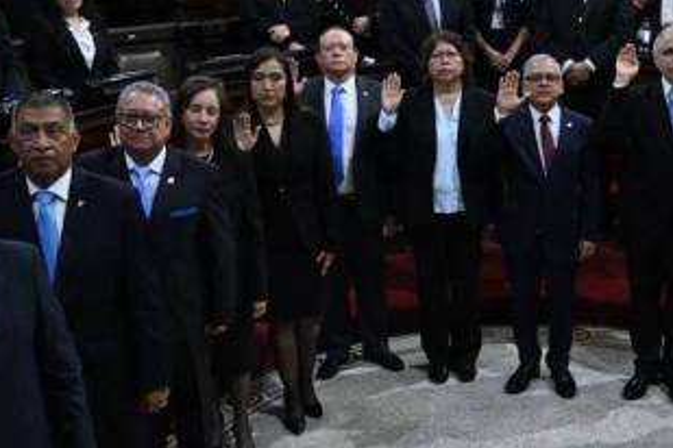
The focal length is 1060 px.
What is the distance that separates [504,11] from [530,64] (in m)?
1.31

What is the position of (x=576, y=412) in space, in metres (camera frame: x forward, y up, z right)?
(4.21, -0.76, 0.97)

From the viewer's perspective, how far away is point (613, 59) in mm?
5084

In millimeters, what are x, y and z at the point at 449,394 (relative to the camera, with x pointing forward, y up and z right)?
(4449, -724, 481)

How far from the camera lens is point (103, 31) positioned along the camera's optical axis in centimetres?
498

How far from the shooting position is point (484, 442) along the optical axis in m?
4.03

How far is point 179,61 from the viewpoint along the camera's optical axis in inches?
221

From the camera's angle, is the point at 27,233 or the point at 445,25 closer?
the point at 27,233

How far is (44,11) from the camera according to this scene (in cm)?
514

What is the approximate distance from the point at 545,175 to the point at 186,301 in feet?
5.19

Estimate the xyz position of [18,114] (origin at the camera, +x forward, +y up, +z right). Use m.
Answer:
(2.93, 0.29, -0.83)

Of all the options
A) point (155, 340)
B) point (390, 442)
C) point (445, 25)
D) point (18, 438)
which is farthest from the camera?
point (445, 25)

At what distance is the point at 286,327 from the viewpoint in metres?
4.24

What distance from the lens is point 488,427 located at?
13.6 ft

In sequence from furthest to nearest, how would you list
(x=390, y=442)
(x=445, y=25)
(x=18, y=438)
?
1. (x=445, y=25)
2. (x=390, y=442)
3. (x=18, y=438)

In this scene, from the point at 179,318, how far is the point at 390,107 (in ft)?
4.80

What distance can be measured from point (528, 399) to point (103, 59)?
7.89 feet

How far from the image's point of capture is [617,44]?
16.7 feet

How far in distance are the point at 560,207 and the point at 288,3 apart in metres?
2.10

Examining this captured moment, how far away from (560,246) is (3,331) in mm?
2444

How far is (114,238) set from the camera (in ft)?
9.69
